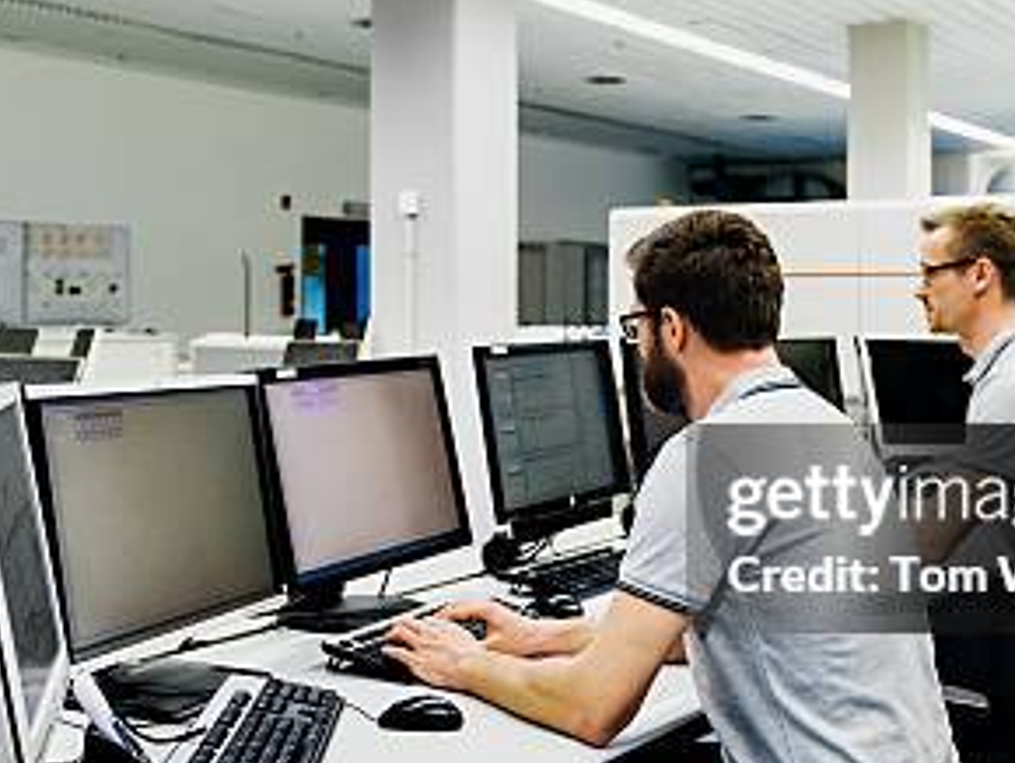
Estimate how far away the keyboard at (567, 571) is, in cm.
290.2
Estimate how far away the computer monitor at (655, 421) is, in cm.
344.5
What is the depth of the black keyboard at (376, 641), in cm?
221.7
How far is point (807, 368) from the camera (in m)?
4.14
